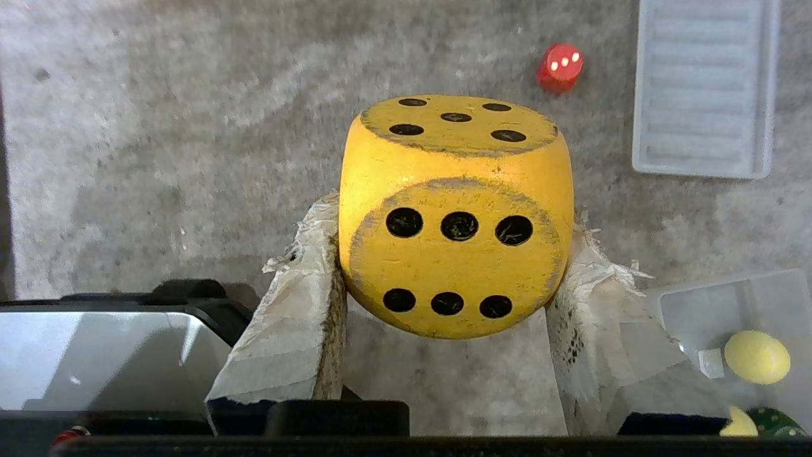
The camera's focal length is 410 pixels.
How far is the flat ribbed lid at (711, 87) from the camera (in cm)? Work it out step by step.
Actual size ≈ 19.0 cm
Endpoints: (635, 84), (775, 90)
Size in pixels = √((775 − 635)² + (90 − 84)²) = 140 px
Depth = focal length × actual size / size in pixels = 410 × 19.0 / 140 = 55.6 cm
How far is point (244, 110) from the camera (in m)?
0.613
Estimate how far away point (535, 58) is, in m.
0.585
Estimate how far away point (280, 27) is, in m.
0.611
